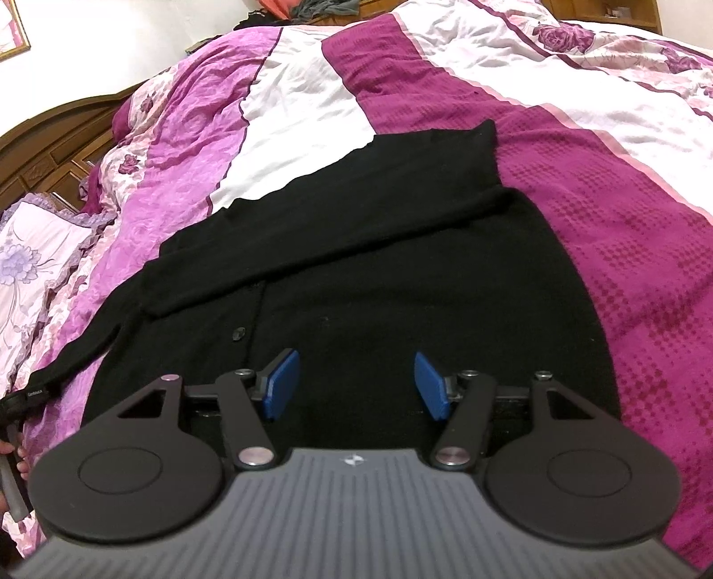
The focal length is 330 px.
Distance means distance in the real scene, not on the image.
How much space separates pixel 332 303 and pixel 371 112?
15.12 inches

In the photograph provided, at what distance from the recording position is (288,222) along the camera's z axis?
33.5 centimetres

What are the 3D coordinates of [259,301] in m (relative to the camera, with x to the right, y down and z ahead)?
(-0.076, 0.018, 0.256)

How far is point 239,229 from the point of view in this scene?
0.382 meters

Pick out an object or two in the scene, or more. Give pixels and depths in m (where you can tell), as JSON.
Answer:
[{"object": "black knit cardigan", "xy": [401, 276], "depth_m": 0.219}, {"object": "button", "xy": [239, 332], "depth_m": 0.237}, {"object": "wooden headboard", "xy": [54, 138]}]

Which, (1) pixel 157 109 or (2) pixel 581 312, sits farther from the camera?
(1) pixel 157 109

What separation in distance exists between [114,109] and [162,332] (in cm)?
171.9

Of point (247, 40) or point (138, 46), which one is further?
point (138, 46)

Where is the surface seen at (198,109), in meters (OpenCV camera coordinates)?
(-0.488, -0.530, 0.861)

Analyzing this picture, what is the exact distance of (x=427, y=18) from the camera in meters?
0.555

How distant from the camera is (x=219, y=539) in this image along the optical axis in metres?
0.034

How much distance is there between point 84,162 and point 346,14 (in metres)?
1.755

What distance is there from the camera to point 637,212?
0.550ft

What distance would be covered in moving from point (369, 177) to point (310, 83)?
1.506 ft

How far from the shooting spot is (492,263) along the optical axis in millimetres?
196

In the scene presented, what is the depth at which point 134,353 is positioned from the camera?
0.285m

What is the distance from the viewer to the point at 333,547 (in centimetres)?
3.5

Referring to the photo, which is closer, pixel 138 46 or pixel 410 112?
pixel 410 112
